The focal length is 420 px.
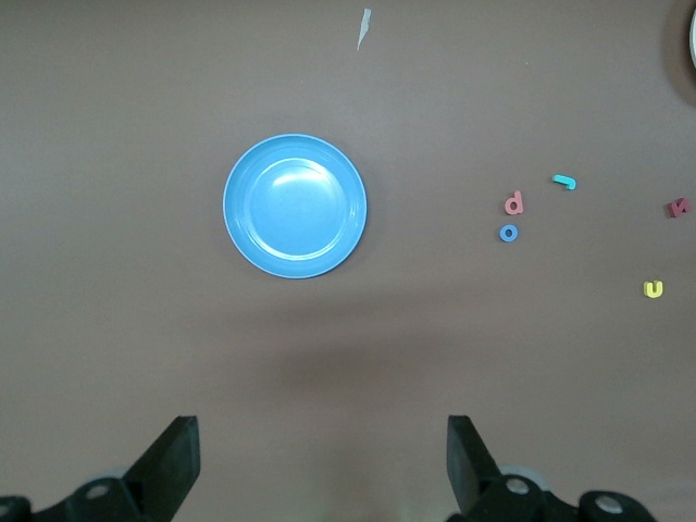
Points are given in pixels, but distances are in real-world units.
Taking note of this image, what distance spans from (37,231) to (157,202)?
18.4 cm

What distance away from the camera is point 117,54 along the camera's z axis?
576 mm

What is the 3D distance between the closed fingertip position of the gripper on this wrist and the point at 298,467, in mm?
571

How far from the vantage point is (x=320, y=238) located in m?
0.605

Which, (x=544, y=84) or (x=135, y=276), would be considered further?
(x=135, y=276)

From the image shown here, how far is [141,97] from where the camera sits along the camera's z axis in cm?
58.4

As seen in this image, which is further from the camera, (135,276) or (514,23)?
(135,276)

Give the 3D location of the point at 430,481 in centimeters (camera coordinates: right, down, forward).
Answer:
(12.6, 34.5, 67.1)

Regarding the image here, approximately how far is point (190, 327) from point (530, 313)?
51.1 cm

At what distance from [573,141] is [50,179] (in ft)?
2.459

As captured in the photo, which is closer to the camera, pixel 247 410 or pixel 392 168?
pixel 392 168

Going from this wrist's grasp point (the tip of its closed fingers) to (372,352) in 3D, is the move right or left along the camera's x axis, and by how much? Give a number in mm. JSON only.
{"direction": "right", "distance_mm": 42}

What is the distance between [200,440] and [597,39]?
0.826 m

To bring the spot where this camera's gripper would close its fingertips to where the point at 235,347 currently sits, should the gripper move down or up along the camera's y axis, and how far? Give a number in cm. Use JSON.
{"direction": "down", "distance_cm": 6.2}

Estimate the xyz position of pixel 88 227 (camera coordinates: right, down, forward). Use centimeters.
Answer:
(-38.4, -5.6, 61.1)

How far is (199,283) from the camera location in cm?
62.4

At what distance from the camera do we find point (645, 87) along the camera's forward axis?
58.0 cm

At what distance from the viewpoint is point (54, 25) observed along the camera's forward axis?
1.873ft

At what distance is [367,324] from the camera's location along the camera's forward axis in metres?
0.633

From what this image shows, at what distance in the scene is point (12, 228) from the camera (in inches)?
24.08

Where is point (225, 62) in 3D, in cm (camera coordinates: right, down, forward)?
(-17.3, -28.1, 57.8)

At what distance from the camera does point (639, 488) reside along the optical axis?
2.207ft

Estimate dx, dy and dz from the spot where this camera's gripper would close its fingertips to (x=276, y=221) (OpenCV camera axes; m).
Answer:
(-0.096, -0.126, 0.438)

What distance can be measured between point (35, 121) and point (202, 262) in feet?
0.996

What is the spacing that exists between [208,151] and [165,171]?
0.068m
